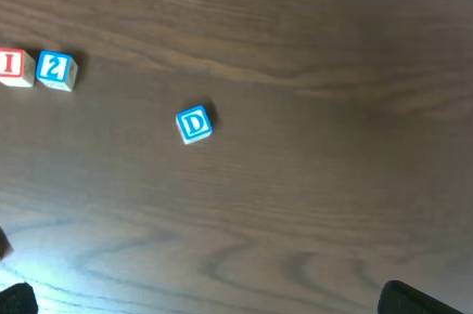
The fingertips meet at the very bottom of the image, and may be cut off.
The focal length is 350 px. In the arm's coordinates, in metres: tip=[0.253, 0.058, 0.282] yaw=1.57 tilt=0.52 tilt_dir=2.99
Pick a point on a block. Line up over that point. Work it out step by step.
Block: pixel (12, 62)
Where the gripper would land: (180, 235)
Offset right in the picture ≈ -0.170 m
Offset up in the picture ≈ 0.174 m
Picture right, in the arm's axes = (cos(yaw), sin(yaw)) = (cos(1.57), sin(1.57)) = (0.001, 1.000)
Picture up, in the arm's axes = (-sin(yaw), cos(yaw)) = (-1.000, 0.001)
Move = offset right · picture right + offset up · picture up = -0.170 · (0.001, 1.000) + 0.174 · (-1.000, 0.001) = (-0.174, -0.170) m
New position = tip + move = (0.253, 0.058) + (-0.174, -0.170) = (0.079, -0.112) m
Length of the move = √((-0.174)² + (-0.170)²) = 0.243 m
Lined up to begin with (within 0.02 m)? 0.243 ≥ 0.02, so no
